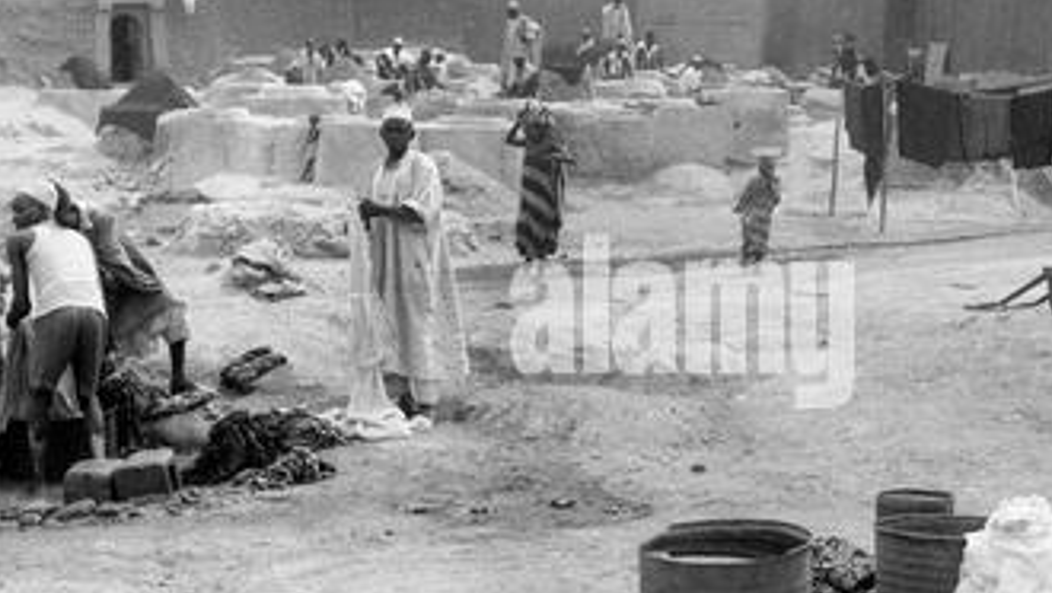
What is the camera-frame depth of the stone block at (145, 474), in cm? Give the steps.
Edge pixels: (112, 476), (177, 476)
True span across the view ≈ 26.9 cm
Span in the image = 177 - 112 = 65 px
Focal length ≈ 1790 px
Distance from the camera = focal length * true span / span in the image = 1790 * 26.9 / 65 = 740.8 cm
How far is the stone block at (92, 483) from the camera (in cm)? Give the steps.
Edge pixels: (62, 480), (114, 480)
True span across the view ≈ 21.2 cm
Span in the image = 114 - 62 = 52 px
Distance from the camera = focal length * true span / span in the image = 1790 * 21.2 / 52 = 729.8 cm
